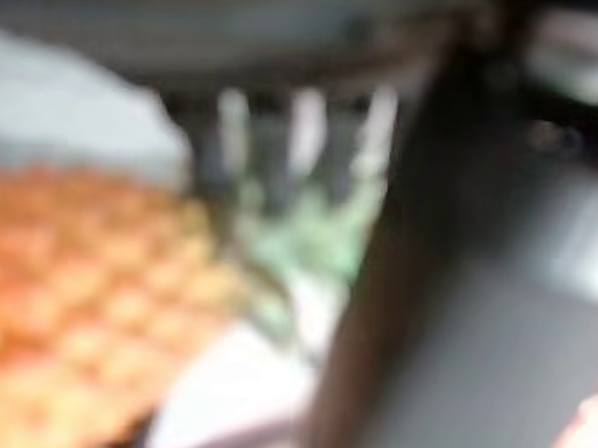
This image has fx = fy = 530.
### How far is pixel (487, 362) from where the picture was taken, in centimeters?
roughly 10.7 cm

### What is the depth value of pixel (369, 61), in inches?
roughly 4.3 in

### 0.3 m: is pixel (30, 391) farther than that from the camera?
no

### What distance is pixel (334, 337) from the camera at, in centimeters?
roughly 13.2 cm

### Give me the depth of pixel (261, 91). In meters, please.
roughly 0.125 m

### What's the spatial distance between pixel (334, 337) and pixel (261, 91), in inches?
roughly 2.5 in

